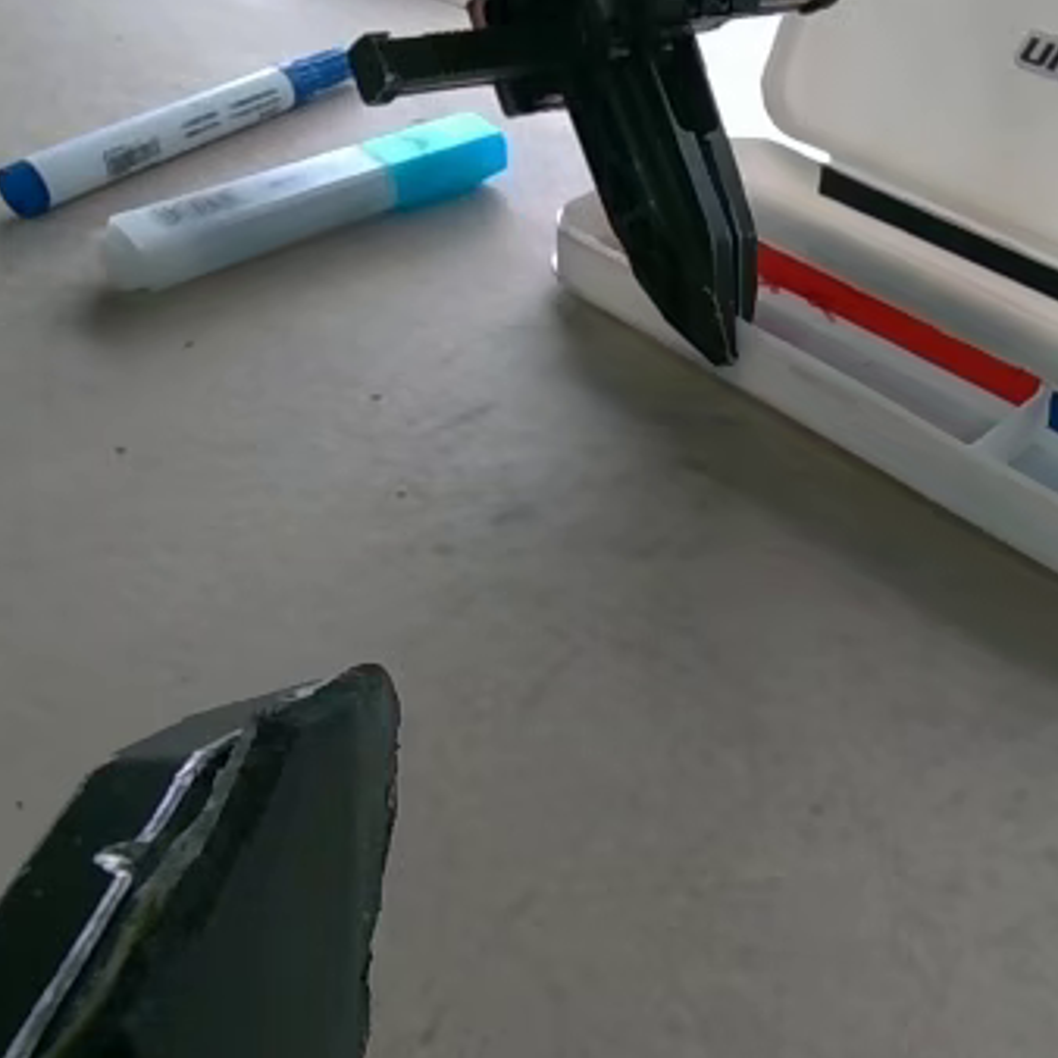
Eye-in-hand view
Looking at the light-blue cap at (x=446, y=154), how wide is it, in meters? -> roughly 0.021 metres
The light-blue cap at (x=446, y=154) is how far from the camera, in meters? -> roughly 0.341 metres
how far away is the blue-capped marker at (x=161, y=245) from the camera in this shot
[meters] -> roughly 0.298 metres
